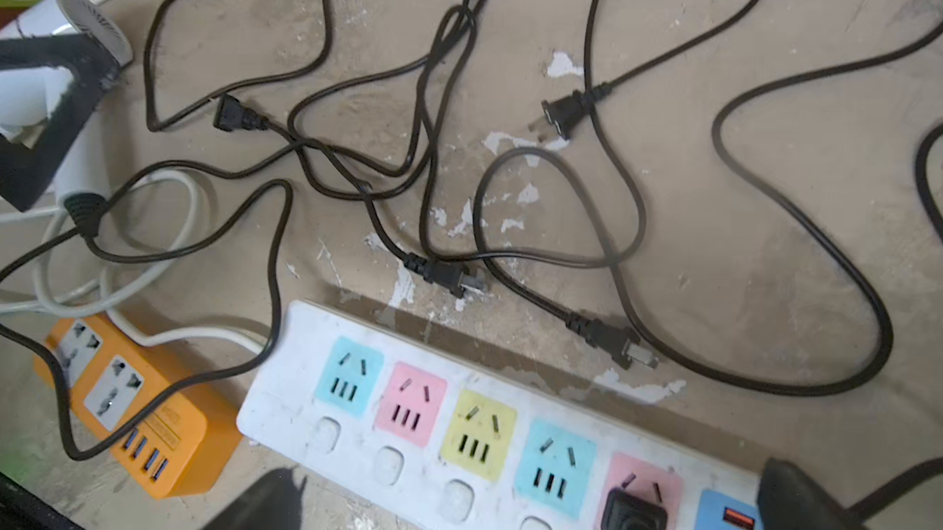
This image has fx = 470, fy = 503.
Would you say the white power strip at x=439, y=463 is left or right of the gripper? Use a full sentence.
To line up with the white power strip at x=439, y=463, the gripper must shift left.

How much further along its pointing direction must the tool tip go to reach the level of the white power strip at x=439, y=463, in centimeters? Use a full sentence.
The axial distance from the jaws to the white power strip at x=439, y=463 is 10 cm.

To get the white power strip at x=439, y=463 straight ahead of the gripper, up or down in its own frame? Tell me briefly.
It's down in the gripper's frame.

